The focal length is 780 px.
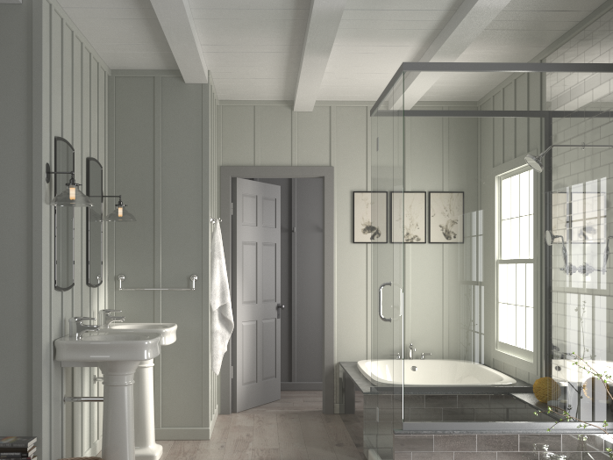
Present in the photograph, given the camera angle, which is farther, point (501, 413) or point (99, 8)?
point (99, 8)

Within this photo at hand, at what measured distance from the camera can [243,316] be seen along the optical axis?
274 inches

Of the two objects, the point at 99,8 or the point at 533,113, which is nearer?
the point at 533,113

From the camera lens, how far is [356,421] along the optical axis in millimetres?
5561

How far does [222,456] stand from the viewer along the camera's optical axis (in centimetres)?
523

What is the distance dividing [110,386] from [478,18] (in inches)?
115

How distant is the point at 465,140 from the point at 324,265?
3.01 metres

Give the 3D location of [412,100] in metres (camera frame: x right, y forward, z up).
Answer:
(0.55, 4.08, 0.67)

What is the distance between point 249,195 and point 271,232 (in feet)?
1.67

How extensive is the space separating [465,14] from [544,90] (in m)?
0.64

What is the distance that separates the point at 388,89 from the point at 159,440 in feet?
10.2

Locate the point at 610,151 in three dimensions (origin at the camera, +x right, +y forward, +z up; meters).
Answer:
(1.58, 4.12, 0.41)

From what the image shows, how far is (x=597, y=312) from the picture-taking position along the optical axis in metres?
4.08

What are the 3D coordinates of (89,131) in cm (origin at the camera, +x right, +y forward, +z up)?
(-145, 519, 66)

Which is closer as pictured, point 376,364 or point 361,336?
point 376,364

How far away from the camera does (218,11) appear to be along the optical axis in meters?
4.55

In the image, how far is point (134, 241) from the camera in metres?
5.80

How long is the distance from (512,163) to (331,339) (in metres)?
3.17

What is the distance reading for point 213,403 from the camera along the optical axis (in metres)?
6.30

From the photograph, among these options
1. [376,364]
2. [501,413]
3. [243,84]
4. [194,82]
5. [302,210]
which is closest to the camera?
[501,413]

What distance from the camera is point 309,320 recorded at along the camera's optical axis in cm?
817

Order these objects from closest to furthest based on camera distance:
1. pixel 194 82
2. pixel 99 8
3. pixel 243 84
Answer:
pixel 99 8
pixel 194 82
pixel 243 84

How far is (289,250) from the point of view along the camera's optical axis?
8198mm
